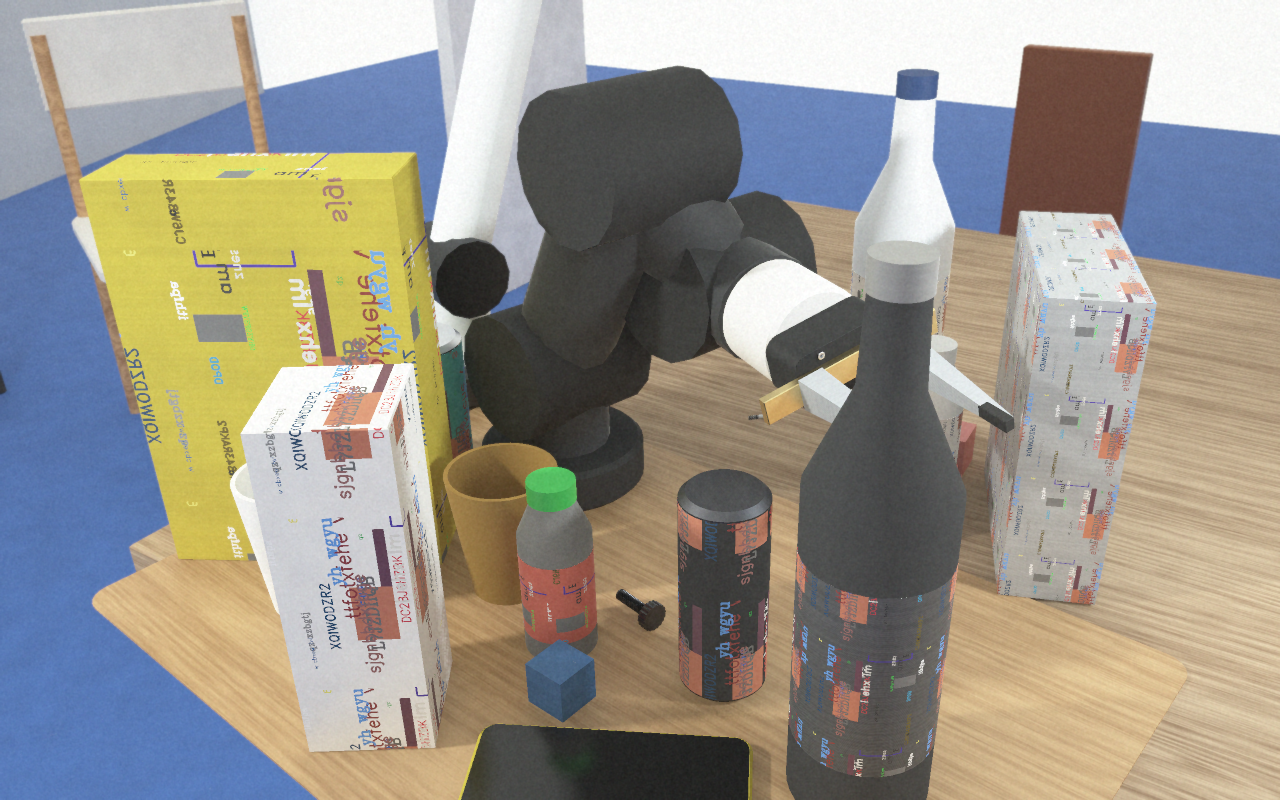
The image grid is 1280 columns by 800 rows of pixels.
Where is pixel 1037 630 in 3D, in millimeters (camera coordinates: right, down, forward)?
(254, 147, 705)

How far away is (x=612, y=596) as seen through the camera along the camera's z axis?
2.451 ft

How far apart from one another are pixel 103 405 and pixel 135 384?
6.590 feet

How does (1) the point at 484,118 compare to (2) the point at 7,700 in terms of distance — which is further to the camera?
(2) the point at 7,700

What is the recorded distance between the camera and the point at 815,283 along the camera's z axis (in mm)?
671

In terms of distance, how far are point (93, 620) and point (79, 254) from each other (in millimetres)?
2031

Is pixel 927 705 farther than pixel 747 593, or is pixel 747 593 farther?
pixel 747 593

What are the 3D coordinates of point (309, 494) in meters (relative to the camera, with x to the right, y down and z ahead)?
(-0.164, 0.047, 0.547)

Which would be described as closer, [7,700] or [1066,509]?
[1066,509]

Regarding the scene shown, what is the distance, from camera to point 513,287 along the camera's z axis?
310.1cm

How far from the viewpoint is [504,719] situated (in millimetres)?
646

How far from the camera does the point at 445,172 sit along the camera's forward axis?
94.2 centimetres

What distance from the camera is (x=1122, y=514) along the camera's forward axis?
82.3cm

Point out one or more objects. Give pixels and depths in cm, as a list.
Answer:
- block [561, 680]: 63.2 cm
- box [353, 553]: 56.4 cm

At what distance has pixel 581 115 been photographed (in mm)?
642

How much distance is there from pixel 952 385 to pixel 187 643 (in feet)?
1.658

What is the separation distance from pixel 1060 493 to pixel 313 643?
18.02 inches

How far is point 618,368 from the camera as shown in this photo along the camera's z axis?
824 mm
